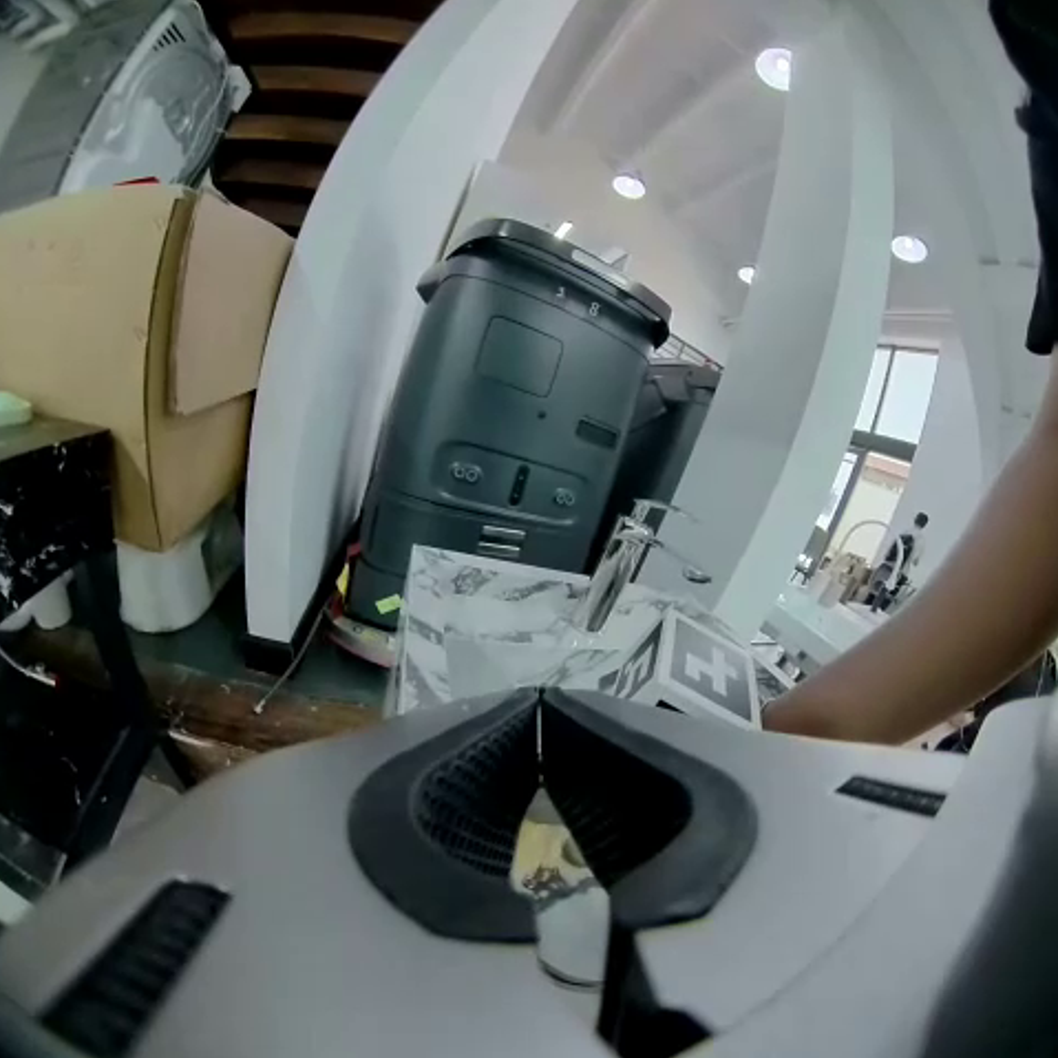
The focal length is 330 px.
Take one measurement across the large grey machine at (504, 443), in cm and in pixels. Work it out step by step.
Actual size ≈ 51.7 cm
Edges: (394, 404), (613, 482)
Apparent size = √((613 - 394)² + (482 - 404)²) = 232 px
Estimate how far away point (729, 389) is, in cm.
63.8
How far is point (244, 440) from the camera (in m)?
0.45
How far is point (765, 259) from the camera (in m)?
0.55
